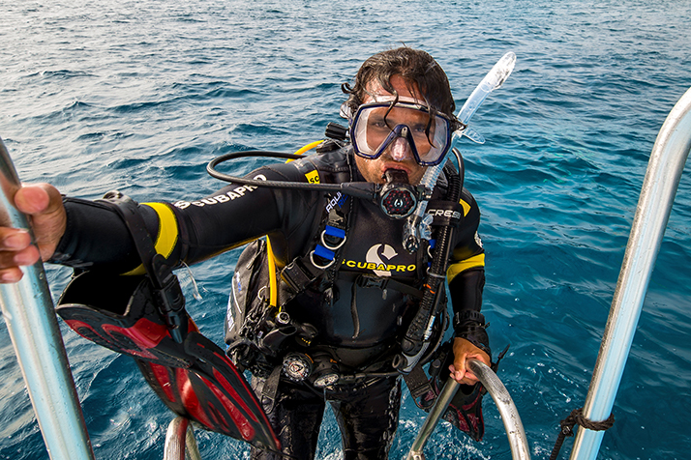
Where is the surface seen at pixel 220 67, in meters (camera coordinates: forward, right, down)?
(11.91, -2.96, -3.86)

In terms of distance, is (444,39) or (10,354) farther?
(444,39)

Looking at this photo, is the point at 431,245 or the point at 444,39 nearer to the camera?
the point at 431,245

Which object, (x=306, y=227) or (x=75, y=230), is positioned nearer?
(x=75, y=230)

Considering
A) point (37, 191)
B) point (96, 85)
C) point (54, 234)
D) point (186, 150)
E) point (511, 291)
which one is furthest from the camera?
point (96, 85)

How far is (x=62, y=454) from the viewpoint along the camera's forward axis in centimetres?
88

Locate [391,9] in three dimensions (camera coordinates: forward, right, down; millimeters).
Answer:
(24173, 2196, -10583)

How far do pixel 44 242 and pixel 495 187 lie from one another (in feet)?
19.0

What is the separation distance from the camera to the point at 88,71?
36.1 ft

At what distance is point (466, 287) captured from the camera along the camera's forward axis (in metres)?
2.47

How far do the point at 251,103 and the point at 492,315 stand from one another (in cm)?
652

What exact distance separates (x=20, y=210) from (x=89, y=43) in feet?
50.5

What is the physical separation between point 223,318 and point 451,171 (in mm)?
2591

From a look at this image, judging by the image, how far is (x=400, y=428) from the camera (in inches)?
131

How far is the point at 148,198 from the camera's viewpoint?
5.62m

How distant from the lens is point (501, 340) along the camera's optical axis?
3997mm

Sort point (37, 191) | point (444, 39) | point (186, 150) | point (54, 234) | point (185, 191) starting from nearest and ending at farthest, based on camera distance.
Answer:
point (37, 191) < point (54, 234) < point (185, 191) < point (186, 150) < point (444, 39)

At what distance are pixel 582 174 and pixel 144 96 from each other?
7.59 m

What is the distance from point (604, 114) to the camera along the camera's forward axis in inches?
352

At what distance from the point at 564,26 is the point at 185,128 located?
1699cm

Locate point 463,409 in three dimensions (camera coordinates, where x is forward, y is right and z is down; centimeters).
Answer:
(235, 54, 82)

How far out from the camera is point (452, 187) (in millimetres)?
2198

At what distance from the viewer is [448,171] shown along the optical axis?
2.27 m
